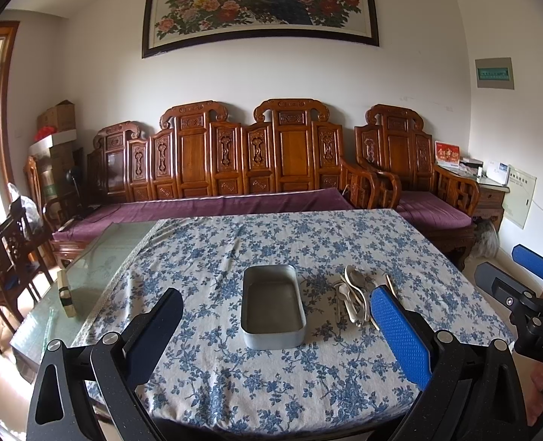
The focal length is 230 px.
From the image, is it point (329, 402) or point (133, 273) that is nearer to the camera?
point (329, 402)

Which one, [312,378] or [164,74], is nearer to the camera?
[312,378]

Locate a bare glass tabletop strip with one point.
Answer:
(88, 269)

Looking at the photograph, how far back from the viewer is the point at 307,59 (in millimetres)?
1333

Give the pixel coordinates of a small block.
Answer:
(66, 295)

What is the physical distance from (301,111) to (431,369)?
63.45 inches

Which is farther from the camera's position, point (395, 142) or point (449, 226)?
point (395, 142)

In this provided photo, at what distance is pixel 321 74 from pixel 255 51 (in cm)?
49.2

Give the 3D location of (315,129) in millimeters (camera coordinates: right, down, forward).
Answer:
(296, -622, 1479)

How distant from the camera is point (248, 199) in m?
1.45

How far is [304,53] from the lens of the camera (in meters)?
1.31

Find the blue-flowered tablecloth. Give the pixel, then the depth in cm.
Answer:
(277, 238), 77.7 cm

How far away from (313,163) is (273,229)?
0.85 meters

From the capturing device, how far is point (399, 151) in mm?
1496

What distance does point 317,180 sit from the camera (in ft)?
5.09

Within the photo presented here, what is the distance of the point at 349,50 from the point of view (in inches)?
50.63

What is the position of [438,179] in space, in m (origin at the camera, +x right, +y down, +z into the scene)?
(1.283, -0.321, 1.431)

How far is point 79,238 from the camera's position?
106.7cm

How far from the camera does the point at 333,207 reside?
1267 millimetres

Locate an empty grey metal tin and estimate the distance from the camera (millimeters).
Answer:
[273, 310], 487 millimeters

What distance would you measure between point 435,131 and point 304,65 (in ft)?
3.93
